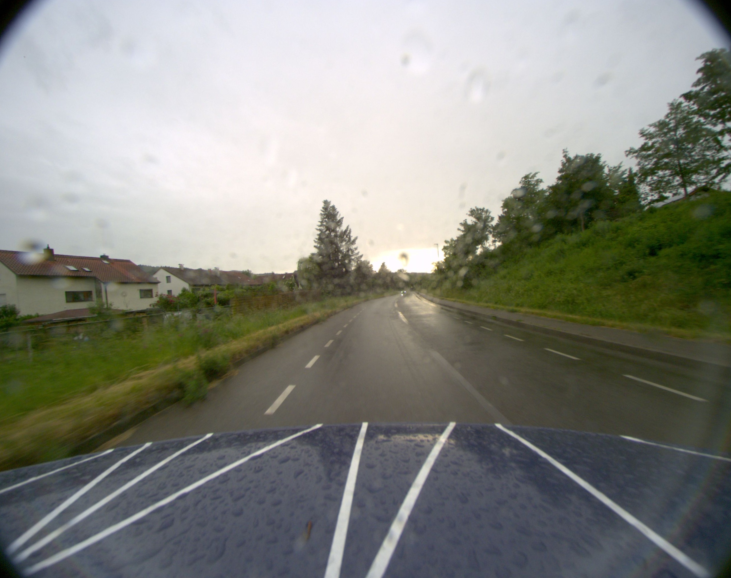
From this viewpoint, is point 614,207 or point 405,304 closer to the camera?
point 405,304

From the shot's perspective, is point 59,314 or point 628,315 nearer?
point 628,315

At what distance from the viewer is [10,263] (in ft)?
85.0

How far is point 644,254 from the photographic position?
11368 millimetres

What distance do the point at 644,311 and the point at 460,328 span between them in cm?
550

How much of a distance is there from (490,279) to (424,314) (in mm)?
11164

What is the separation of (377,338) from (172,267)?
52173 mm

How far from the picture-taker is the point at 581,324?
9108 mm

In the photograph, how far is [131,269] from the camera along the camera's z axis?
36189 mm

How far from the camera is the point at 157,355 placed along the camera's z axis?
5204 mm

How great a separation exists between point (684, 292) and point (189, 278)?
55729 millimetres

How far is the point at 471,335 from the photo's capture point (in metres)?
9.10

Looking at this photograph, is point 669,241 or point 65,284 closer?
point 669,241

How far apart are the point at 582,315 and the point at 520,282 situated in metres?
8.55

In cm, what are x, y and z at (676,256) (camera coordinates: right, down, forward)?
(1177, -124, 982)

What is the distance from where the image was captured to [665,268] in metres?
9.74

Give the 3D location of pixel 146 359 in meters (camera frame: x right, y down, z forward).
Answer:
(-4.32, 1.40, 5.09)

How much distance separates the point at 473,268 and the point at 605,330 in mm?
22578

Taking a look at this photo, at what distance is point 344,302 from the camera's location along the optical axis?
27.1 metres

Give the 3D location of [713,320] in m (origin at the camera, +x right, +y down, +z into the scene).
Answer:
(9.09, 0.84, 6.77)

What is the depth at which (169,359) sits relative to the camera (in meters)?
5.18

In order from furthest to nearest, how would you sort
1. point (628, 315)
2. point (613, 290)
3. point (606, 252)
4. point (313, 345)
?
point (606, 252)
point (613, 290)
point (628, 315)
point (313, 345)

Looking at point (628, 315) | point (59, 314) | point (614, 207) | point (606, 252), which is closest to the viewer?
point (628, 315)
